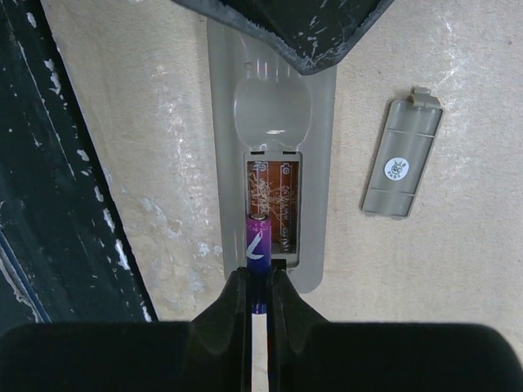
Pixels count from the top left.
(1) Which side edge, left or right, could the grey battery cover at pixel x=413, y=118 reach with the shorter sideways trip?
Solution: right
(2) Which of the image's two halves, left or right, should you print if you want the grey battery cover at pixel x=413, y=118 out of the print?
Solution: left
